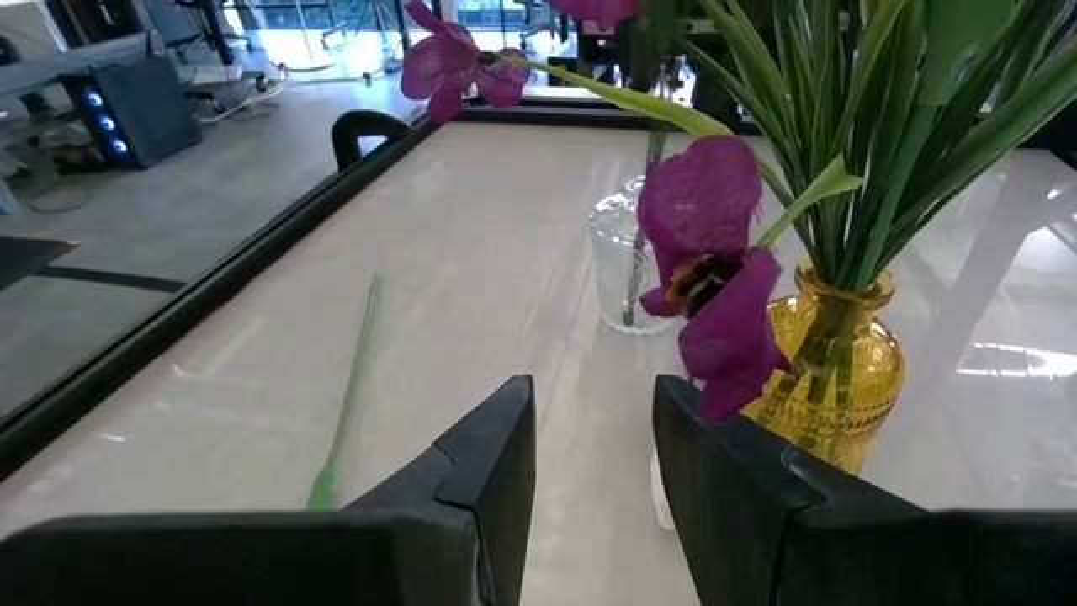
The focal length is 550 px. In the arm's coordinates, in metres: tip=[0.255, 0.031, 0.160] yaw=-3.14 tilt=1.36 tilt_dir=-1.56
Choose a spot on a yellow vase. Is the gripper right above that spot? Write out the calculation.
Yellow vase: pixel (825, 409)
Spot straight below the gripper: below the picture
Error right in the picture ≈ 0.103 m
Error up in the picture ≈ 0.084 m
Picture right, in the arm's axes = (cos(yaw), sin(yaw)) = (cos(-3.14), sin(-3.14)) = (-1.000, -0.002)
Picture up, in the arm's axes = (-sin(yaw), cos(yaw)) = (0.002, -1.000)
Move = error right × picture right + error up × picture up = 0.103 × (-1.000, -0.002) + 0.084 × (0.002, -1.000) = (-0.103, -0.084) m
New position = tip + move = (0.255, 0.031) + (-0.103, -0.084) = (0.152, -0.053) m
Distance to move = √((-0.103)² + (-0.084)²) = 0.133 m
Lined up (within 0.02 m)? 0.133 ≥ 0.02, so no
